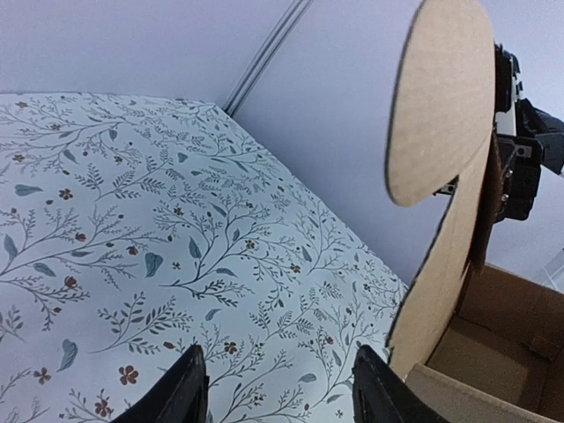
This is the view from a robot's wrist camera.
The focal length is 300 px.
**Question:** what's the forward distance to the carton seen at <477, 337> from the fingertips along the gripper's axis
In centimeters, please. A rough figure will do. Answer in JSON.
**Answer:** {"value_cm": 6}

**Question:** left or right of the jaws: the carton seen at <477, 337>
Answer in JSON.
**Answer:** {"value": "right"}

